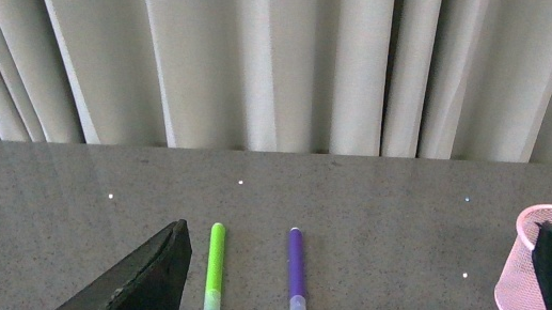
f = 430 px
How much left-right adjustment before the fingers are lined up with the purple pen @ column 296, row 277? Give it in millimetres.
left by 32

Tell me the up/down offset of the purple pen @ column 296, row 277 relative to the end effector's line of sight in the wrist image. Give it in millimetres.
down by 263

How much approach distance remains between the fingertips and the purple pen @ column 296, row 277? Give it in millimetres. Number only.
236

